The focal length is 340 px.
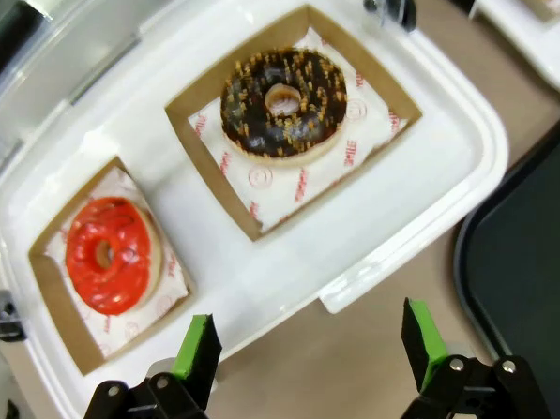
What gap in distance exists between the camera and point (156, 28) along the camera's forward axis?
0.290 metres

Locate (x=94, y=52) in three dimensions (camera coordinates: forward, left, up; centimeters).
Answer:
(28.0, 18.6, 16.0)

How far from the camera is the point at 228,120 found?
230mm

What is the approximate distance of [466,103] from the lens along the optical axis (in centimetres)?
21.4

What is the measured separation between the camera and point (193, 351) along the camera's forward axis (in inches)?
4.21

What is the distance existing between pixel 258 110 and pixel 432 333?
17.7 centimetres

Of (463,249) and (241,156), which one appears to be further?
(241,156)

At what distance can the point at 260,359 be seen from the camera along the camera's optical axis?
240 millimetres

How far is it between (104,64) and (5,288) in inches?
10.27

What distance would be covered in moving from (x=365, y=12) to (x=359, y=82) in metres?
0.062

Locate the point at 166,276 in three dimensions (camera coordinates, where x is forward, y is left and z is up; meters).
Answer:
(0.248, 0.088, -0.051)

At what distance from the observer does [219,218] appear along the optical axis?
258 millimetres

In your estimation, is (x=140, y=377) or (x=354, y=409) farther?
(x=140, y=377)

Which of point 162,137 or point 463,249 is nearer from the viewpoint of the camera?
point 463,249

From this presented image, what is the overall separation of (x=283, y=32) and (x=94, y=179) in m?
0.200

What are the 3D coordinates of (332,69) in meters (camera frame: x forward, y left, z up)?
(0.225, -0.037, 0.099)

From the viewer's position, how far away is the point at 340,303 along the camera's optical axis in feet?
0.698

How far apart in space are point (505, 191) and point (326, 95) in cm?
15.1

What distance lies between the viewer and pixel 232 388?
24.1 cm

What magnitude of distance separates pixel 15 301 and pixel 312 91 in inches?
13.75

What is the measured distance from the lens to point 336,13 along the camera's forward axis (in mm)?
264
